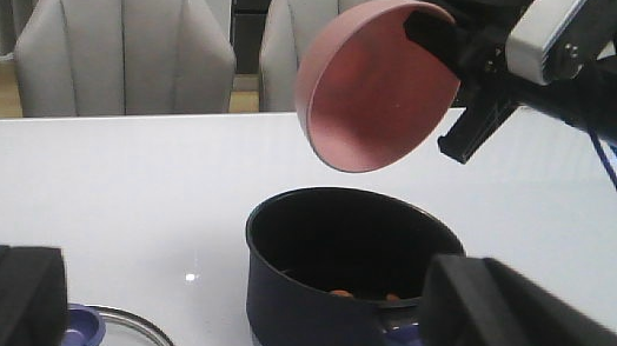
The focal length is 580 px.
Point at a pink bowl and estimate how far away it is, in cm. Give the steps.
Position in the image: (375, 92)
Edges: (370, 2), (383, 166)
Size in pixels = √((383 - 370)² + (166 - 2)²) = 165 px
Physical size ≈ 12.5 cm
Depth = focal length × physical size / size in pixels = 580 × 12.5 / 165 = 43.9 cm
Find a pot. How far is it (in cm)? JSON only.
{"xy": [340, 254], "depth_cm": 55.4}
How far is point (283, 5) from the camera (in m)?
1.383
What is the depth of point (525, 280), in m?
0.089
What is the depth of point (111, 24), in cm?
134.9
